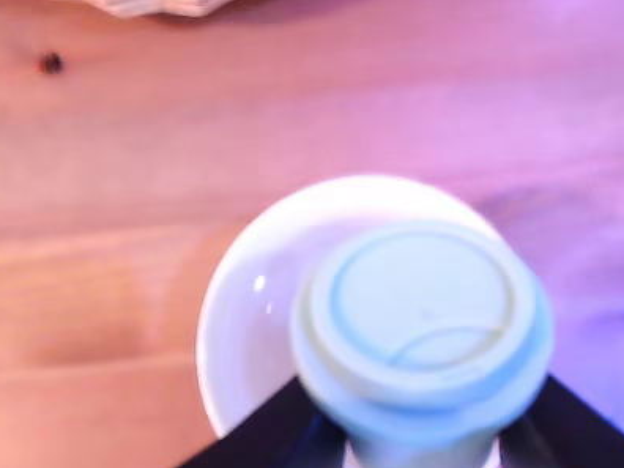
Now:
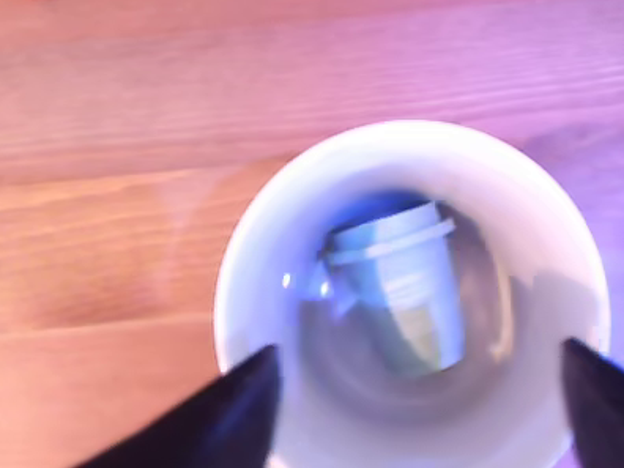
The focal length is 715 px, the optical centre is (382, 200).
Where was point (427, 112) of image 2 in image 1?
[393, 176]
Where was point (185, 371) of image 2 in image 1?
[168, 409]
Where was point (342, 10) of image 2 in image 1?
[319, 87]
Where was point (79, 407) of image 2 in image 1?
[69, 444]
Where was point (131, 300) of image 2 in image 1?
[122, 344]
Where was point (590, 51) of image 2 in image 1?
[536, 123]
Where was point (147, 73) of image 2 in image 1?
[145, 141]
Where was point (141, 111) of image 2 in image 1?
[138, 174]
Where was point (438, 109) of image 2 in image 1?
[403, 173]
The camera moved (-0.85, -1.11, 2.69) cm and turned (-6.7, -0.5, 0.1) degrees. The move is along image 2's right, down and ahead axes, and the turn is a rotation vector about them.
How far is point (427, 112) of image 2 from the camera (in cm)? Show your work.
Same point in image 1: (393, 176)
Lens distortion: small
Corrected for the turn = (393, 176) rotated by (6.7, 0.5, -0.1) degrees = (399, 92)
Disparity in x = 399 - 427 = -28 px
Pixels from centre = 399 - 382 = 17 px
Depth = (focal length × move right - pixels from centre × move ahead) / disparity = (715 × (-0.85) - 17 × 2.69) / (-28) = (-607.75 - 45.73) / (-28) = -653.48 / (-28) = 23.3 cm
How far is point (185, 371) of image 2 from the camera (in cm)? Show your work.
Same point in image 1: (168, 409)
Lens distortion: small
Corrected for the turn = (168, 409) rotated by (6.7, 0.5, -0.1) degrees = (181, 321)
Disparity in y = 321 - 371 = -50 px
Pixels from centre = 321 - 200 = 121 px
Depth = (focal length × move down - pixels from centre × move ahead) / disparity = (715 × (-1.11) - 121 × 2.69) / (-50) = (-793.65 - 325.49) / (-50) = -1119.14 / (-50) = 22.4 cm
